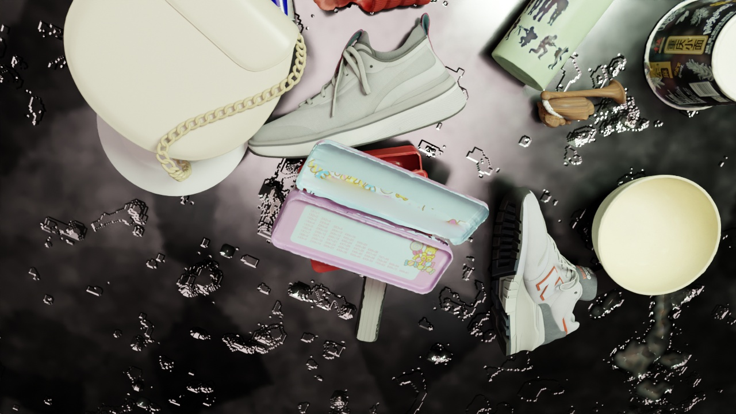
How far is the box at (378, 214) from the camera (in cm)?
59.2
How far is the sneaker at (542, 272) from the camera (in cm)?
69.4
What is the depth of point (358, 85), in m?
0.57
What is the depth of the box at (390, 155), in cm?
66.0
